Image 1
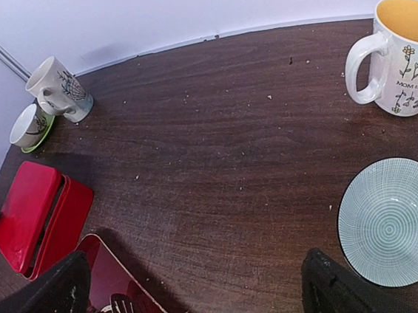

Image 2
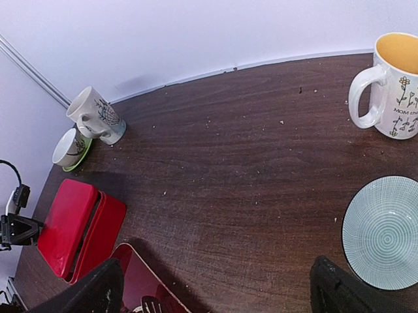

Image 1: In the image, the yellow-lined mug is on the right.
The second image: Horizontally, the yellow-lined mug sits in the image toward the right.
